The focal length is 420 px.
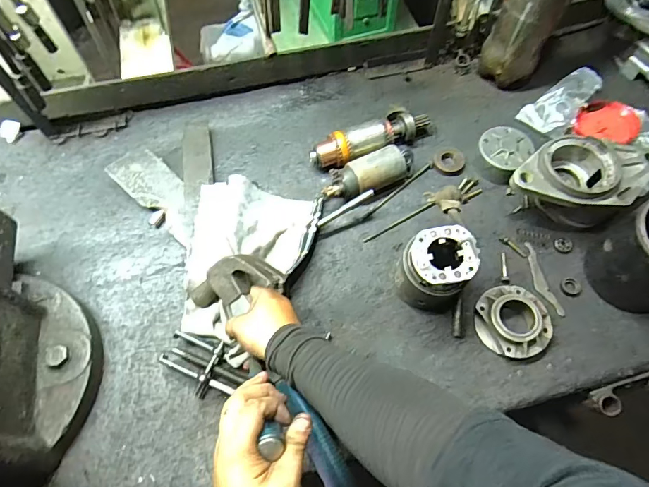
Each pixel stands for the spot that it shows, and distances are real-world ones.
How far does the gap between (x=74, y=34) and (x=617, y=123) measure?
1.117m

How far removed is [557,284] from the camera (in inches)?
21.89

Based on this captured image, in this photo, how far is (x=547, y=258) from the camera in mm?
569

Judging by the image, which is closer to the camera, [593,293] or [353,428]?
[353,428]

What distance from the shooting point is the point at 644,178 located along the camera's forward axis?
0.523 m

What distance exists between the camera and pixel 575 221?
1.963ft

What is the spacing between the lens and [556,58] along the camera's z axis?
0.780 m

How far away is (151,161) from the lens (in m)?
0.620

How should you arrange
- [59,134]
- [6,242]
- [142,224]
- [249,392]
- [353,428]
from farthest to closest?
[59,134] > [142,224] > [6,242] > [249,392] > [353,428]

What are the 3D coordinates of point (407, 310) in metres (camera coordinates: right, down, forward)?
(0.108, 0.088, 0.544)

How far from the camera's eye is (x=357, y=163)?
588 millimetres

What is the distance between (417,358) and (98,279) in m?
0.433

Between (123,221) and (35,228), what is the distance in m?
0.123

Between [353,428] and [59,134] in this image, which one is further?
[59,134]

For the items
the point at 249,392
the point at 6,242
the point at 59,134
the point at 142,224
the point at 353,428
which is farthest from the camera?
the point at 59,134

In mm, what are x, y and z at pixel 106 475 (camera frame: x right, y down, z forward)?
(-235, 250, 449)

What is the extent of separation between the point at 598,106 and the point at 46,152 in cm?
87.6

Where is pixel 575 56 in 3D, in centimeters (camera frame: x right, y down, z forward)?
(46.4, -34.6, 76.8)

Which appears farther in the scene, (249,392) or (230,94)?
(230,94)

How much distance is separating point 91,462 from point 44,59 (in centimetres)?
96.1

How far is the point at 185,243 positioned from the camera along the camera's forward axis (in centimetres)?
57.2

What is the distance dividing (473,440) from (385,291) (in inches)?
12.10

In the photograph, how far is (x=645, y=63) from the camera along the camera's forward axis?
0.698m
